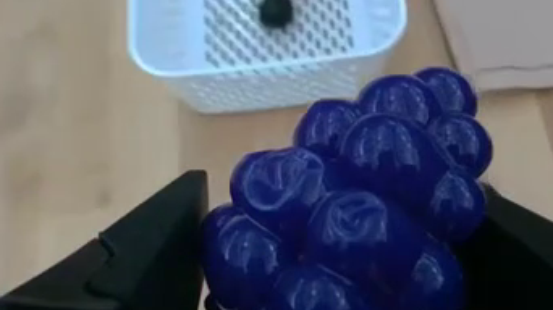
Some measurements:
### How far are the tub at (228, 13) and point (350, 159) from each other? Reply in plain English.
Somewhere around 29.6 centimeters.

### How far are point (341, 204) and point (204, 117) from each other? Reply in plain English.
Somewhere around 27.5 centimeters.

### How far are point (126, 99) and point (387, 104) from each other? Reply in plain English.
Somewhere around 29.4 centimeters.

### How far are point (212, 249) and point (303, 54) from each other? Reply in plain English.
Somewhere around 27.5 centimeters.

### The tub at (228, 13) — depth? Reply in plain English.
Estimated at 35.8 centimeters.

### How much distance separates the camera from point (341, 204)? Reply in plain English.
It's roughly 7.7 centimeters from the lens.

